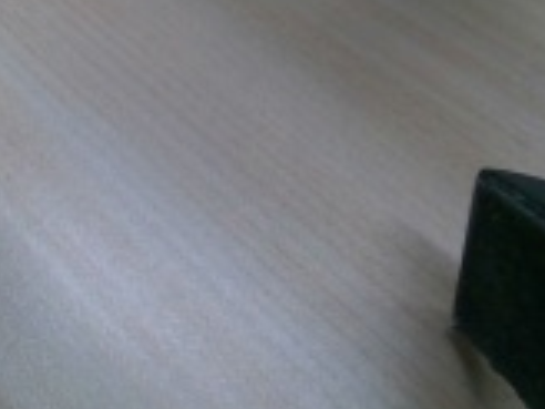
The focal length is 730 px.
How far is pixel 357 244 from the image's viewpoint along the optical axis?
113 mm

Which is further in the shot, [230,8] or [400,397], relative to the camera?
[230,8]

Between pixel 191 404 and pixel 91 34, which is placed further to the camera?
pixel 91 34

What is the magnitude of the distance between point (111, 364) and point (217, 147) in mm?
38

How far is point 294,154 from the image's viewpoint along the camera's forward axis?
118 mm

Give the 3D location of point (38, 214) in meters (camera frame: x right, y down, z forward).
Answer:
(-0.035, 0.002, 0.106)

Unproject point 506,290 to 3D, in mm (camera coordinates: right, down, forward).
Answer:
(25, 9, 88)

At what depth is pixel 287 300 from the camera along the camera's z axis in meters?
0.11

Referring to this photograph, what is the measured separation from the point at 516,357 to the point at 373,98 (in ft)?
0.17

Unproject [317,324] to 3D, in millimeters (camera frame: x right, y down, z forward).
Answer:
(6, 17, 106)

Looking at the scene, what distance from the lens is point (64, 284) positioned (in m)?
0.10

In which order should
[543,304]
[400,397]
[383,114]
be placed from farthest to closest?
[383,114] > [400,397] > [543,304]

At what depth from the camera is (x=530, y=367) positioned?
0.280ft

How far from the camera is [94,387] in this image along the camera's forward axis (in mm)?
96

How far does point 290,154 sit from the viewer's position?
0.387 feet

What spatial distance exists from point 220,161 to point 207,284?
21mm

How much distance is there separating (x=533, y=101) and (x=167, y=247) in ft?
0.22

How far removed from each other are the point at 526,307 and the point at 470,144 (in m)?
0.04

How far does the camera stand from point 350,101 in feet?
0.41

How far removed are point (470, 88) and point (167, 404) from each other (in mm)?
73

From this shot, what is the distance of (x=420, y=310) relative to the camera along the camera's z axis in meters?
0.11

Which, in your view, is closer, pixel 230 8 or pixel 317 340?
pixel 317 340

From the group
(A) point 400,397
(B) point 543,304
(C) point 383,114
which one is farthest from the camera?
(C) point 383,114
